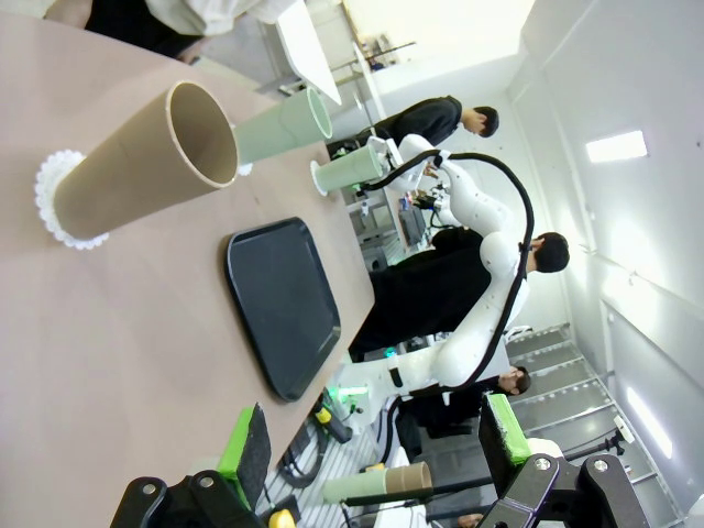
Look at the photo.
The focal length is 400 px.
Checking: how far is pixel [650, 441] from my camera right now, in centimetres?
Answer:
Approximately 278.7 cm.
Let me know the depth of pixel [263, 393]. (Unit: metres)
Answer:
About 0.527 m.
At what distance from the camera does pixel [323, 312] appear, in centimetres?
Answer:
80.9 cm or so.
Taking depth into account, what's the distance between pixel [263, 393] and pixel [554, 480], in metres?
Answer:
About 0.491 m apart.
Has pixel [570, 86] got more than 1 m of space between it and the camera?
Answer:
yes
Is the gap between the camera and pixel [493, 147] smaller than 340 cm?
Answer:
no
